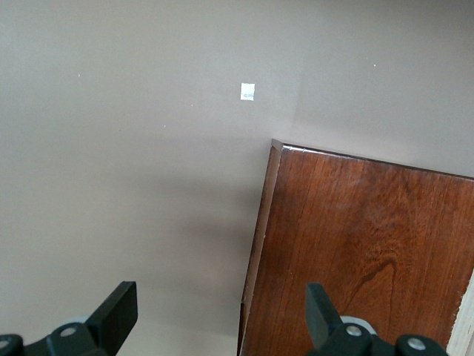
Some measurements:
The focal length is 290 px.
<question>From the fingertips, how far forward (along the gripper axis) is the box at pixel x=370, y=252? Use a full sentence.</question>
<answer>The box at pixel x=370, y=252 lies ahead of the gripper tips, along the gripper axis, by 17.7 centimeters.</answer>
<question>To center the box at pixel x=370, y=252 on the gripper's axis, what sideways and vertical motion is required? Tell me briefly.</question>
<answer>Shift 16.8 centimeters to the right and 3.9 centimeters down.</answer>
